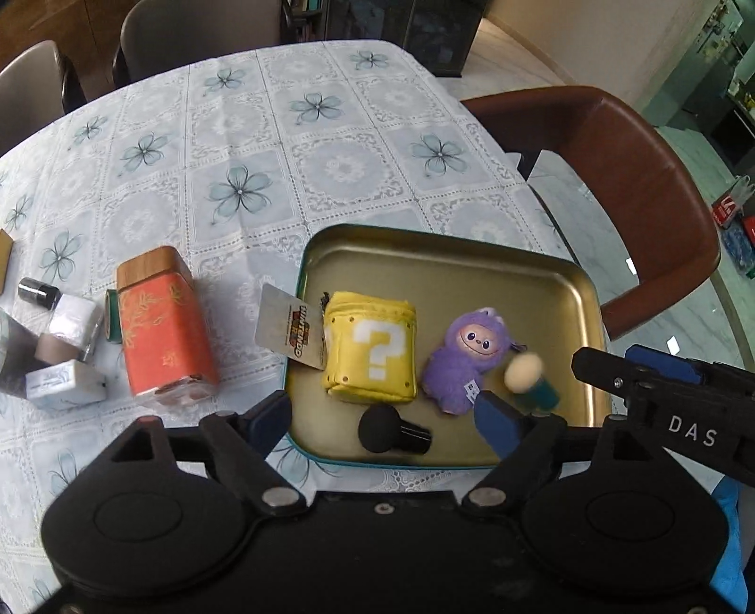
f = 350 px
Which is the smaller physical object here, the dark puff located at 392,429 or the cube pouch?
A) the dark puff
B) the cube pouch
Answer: A
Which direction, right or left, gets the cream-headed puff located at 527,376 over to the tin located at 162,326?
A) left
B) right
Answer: A
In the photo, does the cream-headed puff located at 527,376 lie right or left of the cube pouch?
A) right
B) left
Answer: A
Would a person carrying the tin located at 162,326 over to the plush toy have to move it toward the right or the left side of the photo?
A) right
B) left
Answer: A
